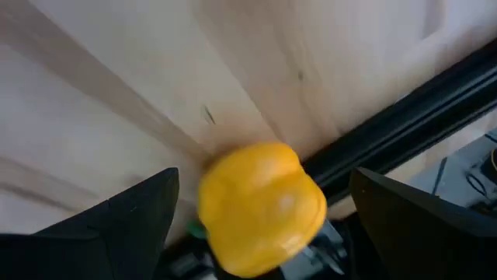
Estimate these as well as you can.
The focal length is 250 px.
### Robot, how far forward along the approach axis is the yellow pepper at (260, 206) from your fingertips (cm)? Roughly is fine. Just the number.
3

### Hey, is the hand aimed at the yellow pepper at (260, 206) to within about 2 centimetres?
No

